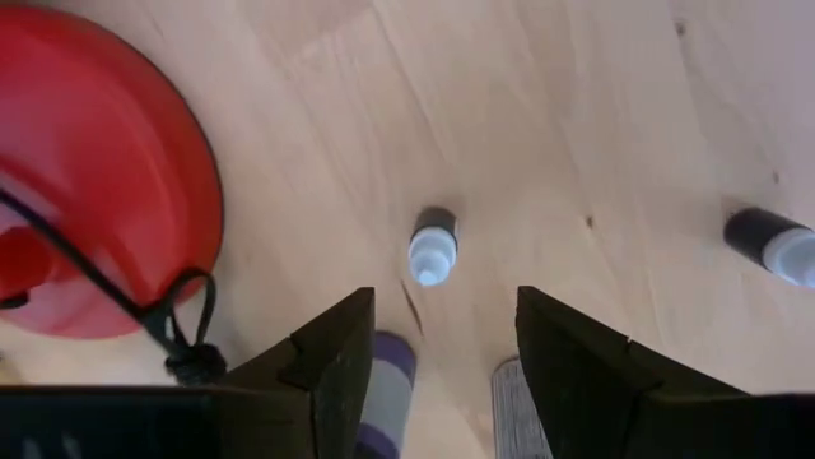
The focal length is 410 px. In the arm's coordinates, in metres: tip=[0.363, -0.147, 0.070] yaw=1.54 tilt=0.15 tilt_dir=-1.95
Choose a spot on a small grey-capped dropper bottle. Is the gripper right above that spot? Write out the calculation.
Small grey-capped dropper bottle: pixel (434, 244)
Where the gripper would land: (456, 251)
Offset right in the image ≈ -0.008 m
Offset up in the image ≈ 0.003 m
Image right, in the arm's axes = (cos(yaw), sin(yaw)) = (cos(1.54), sin(1.54)) = (0.031, 1.000)
Image up, in the arm's axes = (-sin(yaw), cos(yaw)) = (-1.000, 0.031)
Move = offset right · image right + offset up · image up = -0.008 · (0.031, 1.000) + 0.003 · (-1.000, 0.031) = (-0.003, -0.008) m
Target = tip + move = (0.363, -0.147) + (-0.003, -0.008) = (0.360, -0.155) m
Length of the move = √((-0.003)² + (-0.008)²) = 0.009 m
Lined up (within 0.02 m)? 0.009 < 0.02, so yes
